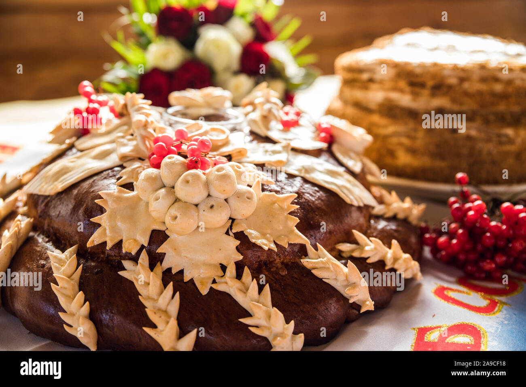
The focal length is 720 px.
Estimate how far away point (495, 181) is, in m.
0.76
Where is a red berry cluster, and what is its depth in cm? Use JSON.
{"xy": [184, 147], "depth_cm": 53.6}
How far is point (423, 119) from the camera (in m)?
0.77
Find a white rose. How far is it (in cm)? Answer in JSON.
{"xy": [218, 48], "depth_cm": 86.4}
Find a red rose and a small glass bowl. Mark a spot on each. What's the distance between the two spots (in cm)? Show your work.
Red rose: at (155, 87), depth ≈ 85.2 cm
Small glass bowl: at (204, 115), depth ≈ 62.5 cm
Difference across the image ≈ 9.5 cm
Depth difference = 85.2 - 62.5 = 22.7 cm
Distance = sqrt(difference across the image^2 + depth difference^2) = sqrt(9.5^2 + 22.7^2) = 24.6 cm
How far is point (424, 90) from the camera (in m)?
0.76
